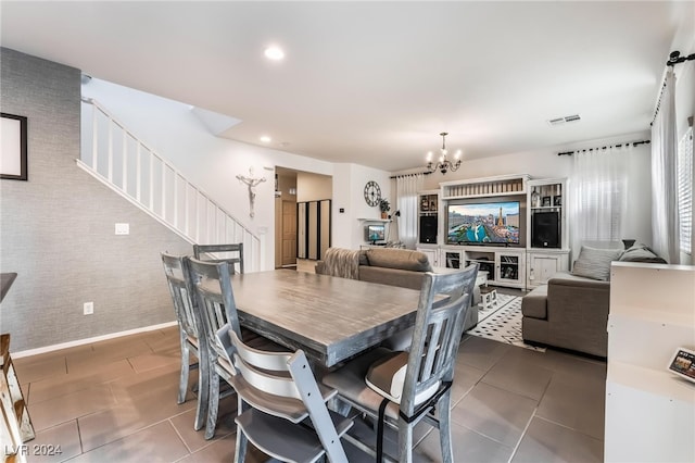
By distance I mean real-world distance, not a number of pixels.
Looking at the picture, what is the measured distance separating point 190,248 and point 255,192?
199cm

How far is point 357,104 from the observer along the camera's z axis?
3.50 metres

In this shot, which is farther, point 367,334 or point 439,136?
point 439,136

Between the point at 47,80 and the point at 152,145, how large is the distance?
5.03 ft

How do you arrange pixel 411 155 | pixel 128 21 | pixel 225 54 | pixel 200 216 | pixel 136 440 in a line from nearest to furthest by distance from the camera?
1. pixel 136 440
2. pixel 128 21
3. pixel 225 54
4. pixel 200 216
5. pixel 411 155

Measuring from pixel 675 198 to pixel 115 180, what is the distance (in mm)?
5968

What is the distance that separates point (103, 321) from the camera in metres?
2.98

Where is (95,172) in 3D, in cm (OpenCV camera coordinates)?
(-251, -59, 290)

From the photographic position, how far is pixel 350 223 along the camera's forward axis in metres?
6.61

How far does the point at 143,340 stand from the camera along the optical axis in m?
2.95

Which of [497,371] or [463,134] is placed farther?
[463,134]

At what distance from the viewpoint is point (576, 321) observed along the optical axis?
2654 mm

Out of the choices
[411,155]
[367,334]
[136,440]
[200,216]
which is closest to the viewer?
[367,334]

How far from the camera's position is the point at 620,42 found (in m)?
2.27

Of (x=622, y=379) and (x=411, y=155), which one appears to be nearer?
(x=622, y=379)

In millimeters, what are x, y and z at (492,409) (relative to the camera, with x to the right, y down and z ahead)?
(932, 1141, 1881)

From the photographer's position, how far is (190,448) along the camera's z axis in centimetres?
153

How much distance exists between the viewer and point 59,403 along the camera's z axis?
1892 mm

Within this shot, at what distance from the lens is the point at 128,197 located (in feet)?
10.2

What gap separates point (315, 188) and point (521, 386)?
5.99 metres

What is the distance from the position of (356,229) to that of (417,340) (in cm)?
577

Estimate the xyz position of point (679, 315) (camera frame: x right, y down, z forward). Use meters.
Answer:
(1.55, 0.39, 1.37)

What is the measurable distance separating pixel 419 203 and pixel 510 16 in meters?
5.18
